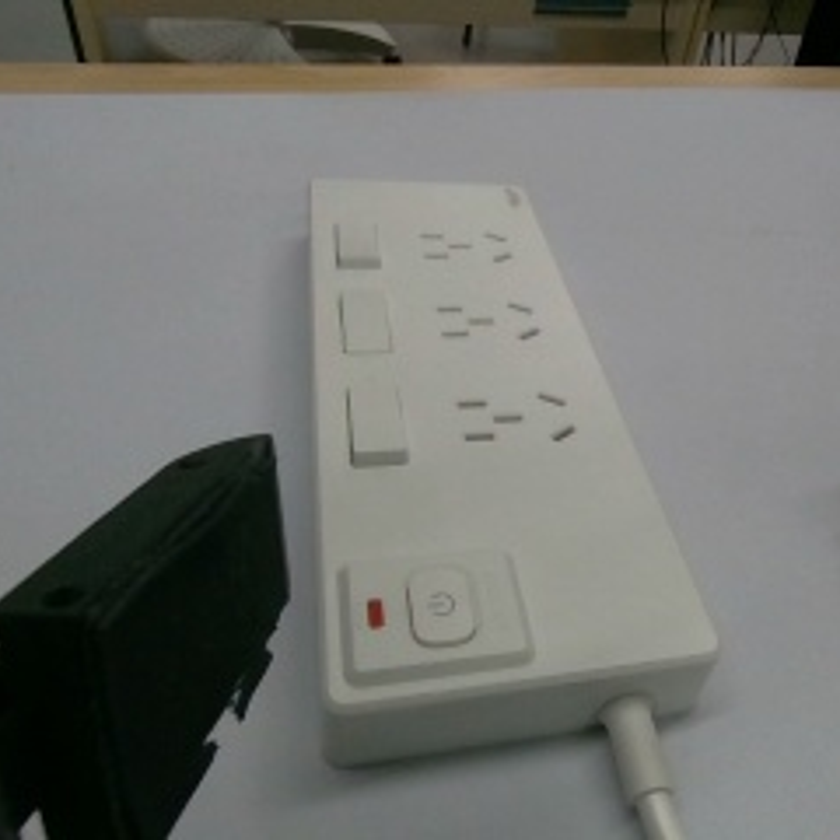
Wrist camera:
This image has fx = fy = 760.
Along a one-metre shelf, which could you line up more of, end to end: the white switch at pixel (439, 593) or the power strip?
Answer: The white switch
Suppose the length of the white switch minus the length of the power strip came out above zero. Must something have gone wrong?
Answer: Yes
